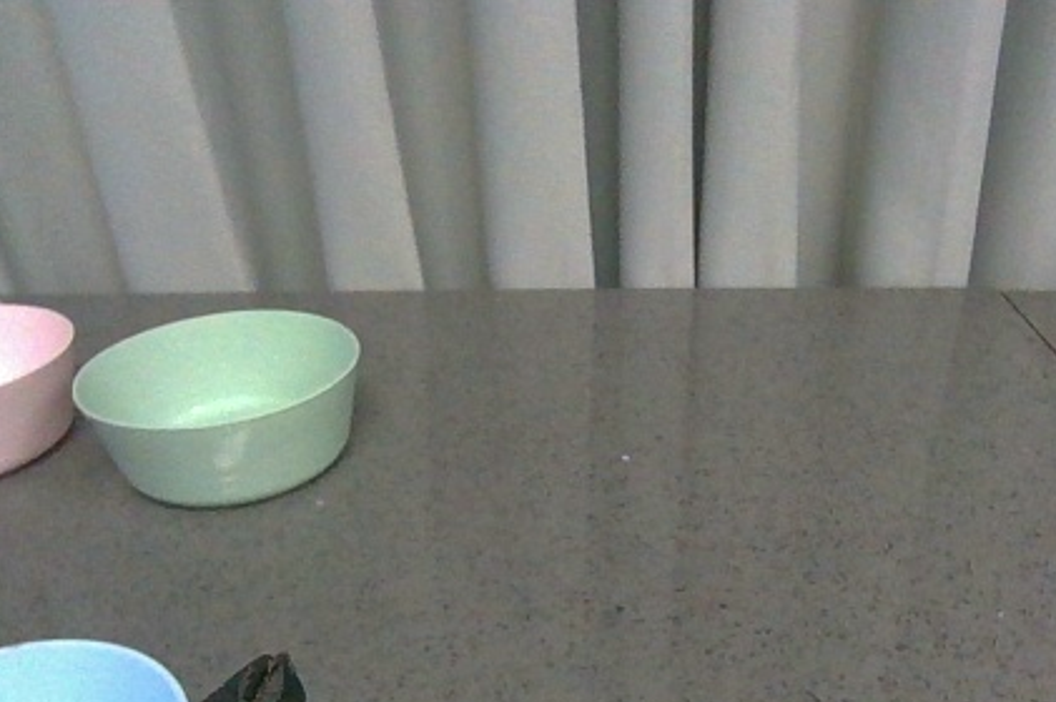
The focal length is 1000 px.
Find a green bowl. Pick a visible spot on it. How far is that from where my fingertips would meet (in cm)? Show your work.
Where the fingertips would meet: at (673, 675), depth ≈ 10.0 cm
Green bowl: at (184, 445), depth ≈ 37.7 cm
Forward = object depth - fingertip depth = 37.7 - 10.0 = 27.7 cm
Right of the fingertips ≈ -16.4 cm
Down from the fingertips ≈ -2.5 cm
Straight-line distance = √(forward² + right² + down²) = √(27.7² + (-16.4)² + (-2.5)²) = 32.3 cm
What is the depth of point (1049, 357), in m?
0.53
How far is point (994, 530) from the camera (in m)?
0.39
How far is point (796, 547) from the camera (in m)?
0.38
